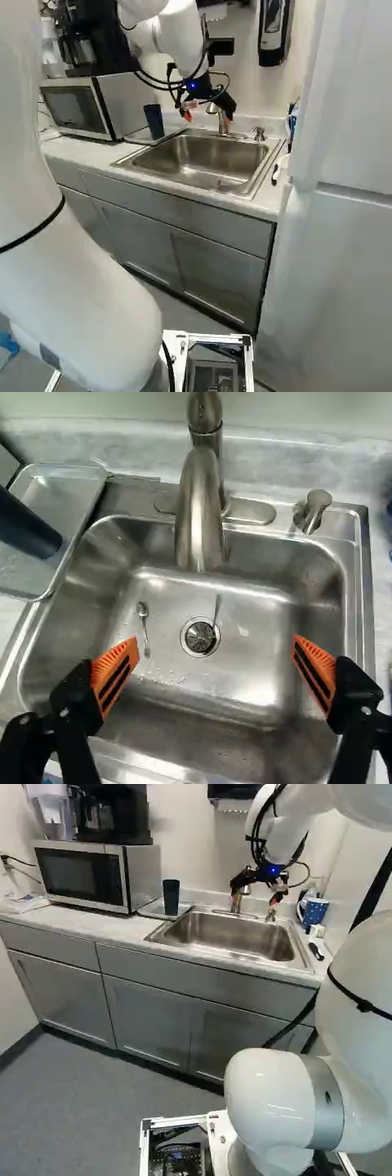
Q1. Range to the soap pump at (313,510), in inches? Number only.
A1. 13.0

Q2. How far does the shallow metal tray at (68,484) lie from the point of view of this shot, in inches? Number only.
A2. 19.7

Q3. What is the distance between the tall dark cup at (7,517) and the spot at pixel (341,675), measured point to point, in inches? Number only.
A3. 18.9

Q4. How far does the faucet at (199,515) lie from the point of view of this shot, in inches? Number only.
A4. 7.0

